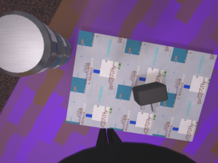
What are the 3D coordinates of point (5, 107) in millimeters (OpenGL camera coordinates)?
(-181, -46, -252)

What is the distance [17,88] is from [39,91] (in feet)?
0.12

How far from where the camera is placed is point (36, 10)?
1.04 meters

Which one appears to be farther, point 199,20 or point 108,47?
point 199,20

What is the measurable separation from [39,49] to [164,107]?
0.22m

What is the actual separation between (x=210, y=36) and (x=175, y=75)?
0.09 metres

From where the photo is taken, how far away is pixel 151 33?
0.26 meters

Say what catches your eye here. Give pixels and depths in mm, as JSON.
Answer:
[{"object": "can", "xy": [24, 44], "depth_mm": 116}, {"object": "book", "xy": [130, 68], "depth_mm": 250}, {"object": "plug", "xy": [149, 94], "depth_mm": 225}]

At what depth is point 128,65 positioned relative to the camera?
0.817 ft

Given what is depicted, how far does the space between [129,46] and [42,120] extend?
0.20 meters

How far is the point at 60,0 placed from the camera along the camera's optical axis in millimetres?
1047

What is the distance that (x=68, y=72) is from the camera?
0.25 metres

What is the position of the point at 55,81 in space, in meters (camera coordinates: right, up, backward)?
(-0.091, 0.000, -0.254)

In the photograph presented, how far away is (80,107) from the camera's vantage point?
0.25m

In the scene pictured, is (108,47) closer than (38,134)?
Yes

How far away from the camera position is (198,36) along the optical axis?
0.880 ft

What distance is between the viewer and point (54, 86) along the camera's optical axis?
25.5 centimetres
